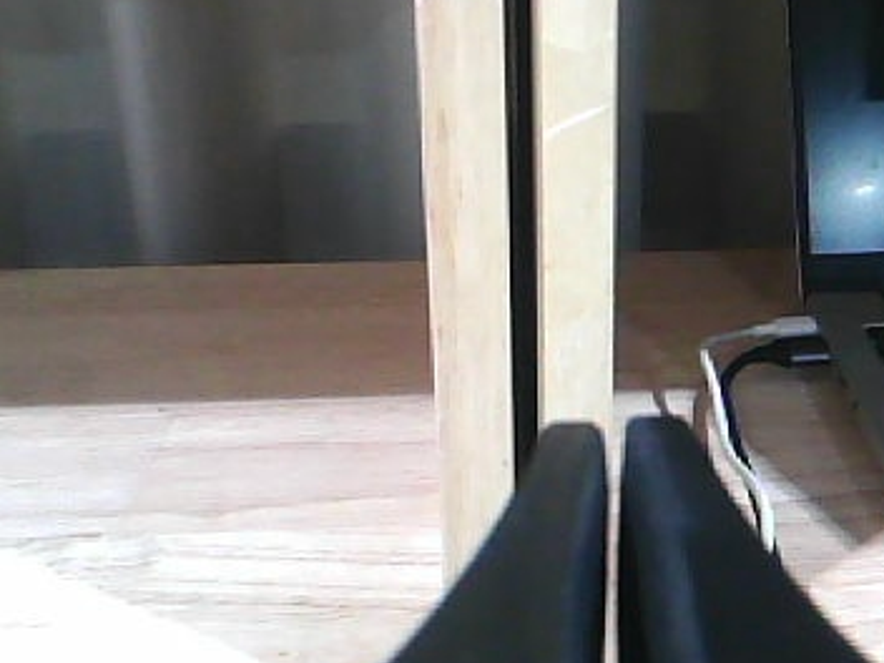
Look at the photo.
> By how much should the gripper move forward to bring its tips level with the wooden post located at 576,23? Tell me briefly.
Approximately 15.5 cm.
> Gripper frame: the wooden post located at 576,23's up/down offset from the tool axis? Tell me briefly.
0.9 cm up relative to the gripper axis.
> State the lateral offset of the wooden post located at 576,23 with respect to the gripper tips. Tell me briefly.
Probably 0.4 cm left.
